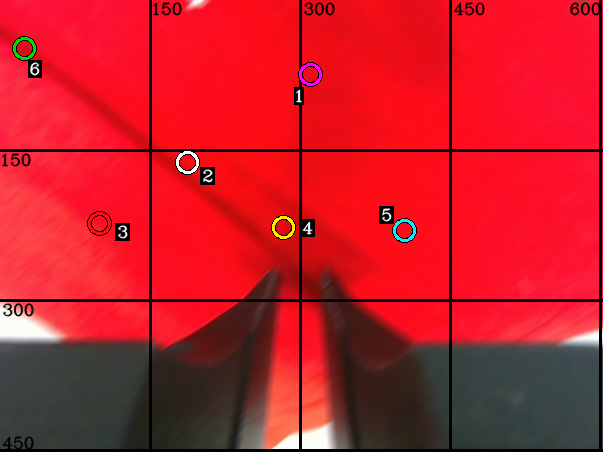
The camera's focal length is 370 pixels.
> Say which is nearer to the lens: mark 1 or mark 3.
mark 1
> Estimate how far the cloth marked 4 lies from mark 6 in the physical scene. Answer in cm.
approximately 9.4 cm
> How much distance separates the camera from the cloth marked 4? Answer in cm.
approximately 13.5 cm
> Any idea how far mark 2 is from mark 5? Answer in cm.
approximately 7.9 cm
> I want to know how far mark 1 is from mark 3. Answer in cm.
approximately 9.6 cm
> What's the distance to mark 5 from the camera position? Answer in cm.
approximately 13.2 cm
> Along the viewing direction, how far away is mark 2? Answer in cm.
approximately 12.2 cm
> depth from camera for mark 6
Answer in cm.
approximately 10.4 cm
